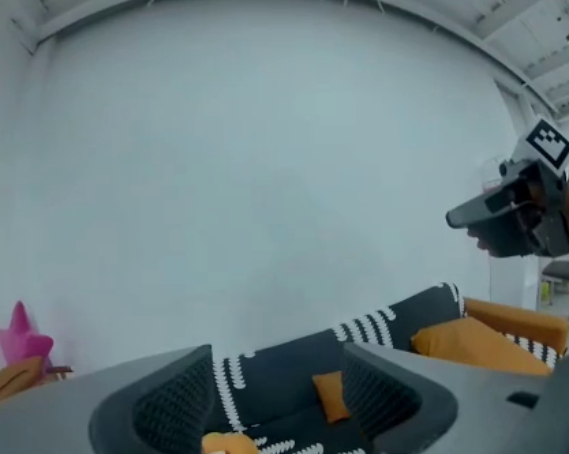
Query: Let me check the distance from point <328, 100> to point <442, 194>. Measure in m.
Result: 0.82 meters
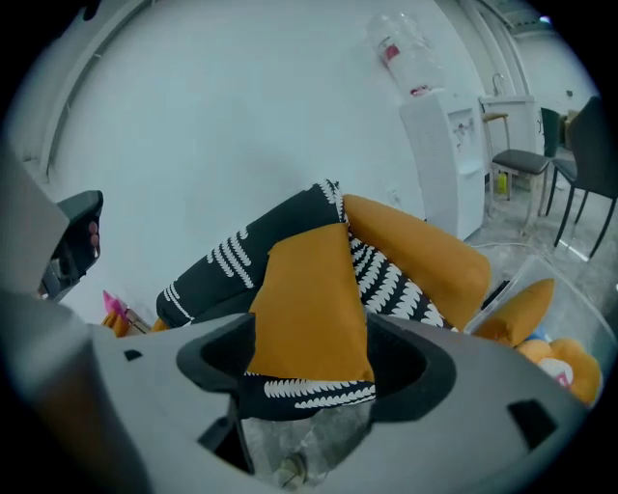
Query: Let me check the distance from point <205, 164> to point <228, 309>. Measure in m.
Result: 0.75 meters
